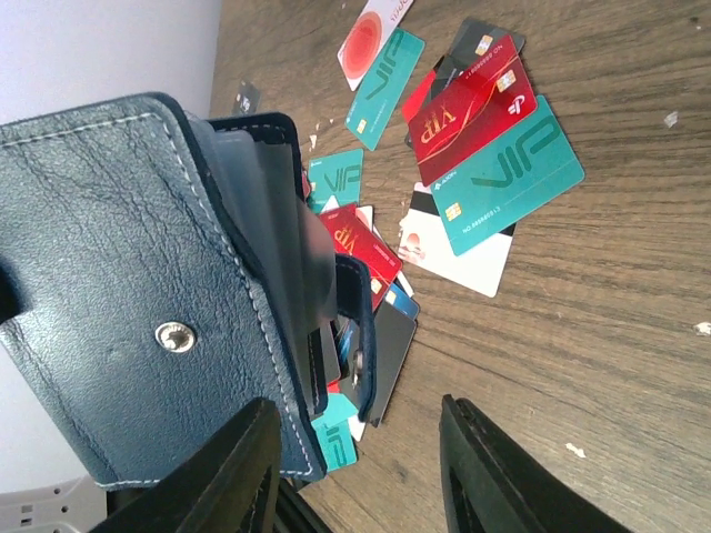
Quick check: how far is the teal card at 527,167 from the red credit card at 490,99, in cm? Approximately 5.0 cm.
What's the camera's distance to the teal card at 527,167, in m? Maybe 0.229 m.
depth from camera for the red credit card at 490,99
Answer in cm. Maybe 25.0 cm.
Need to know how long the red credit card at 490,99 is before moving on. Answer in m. It's about 0.084 m long.
